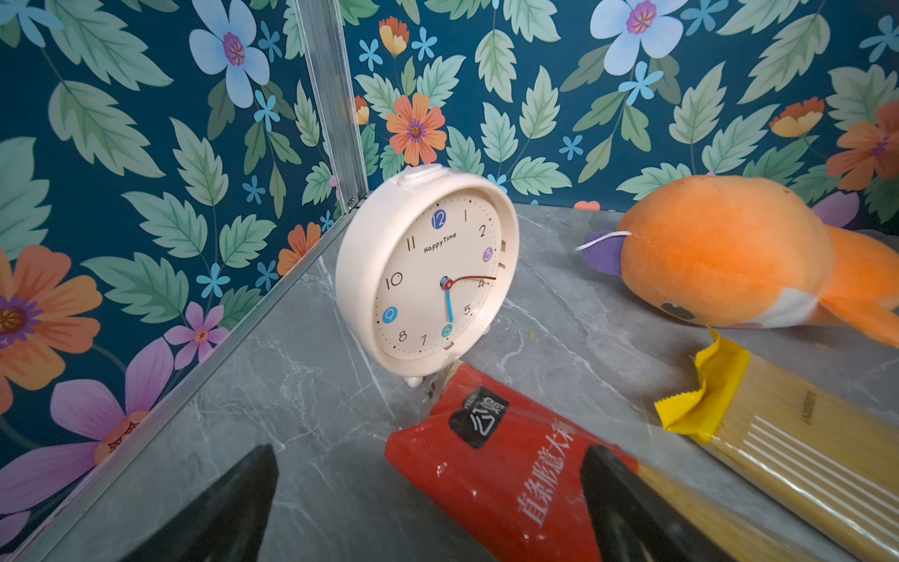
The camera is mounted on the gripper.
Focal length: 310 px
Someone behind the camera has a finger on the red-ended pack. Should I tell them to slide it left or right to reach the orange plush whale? Right.
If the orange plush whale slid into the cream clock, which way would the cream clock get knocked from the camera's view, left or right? Left.
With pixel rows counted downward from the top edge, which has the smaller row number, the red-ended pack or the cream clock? The cream clock.
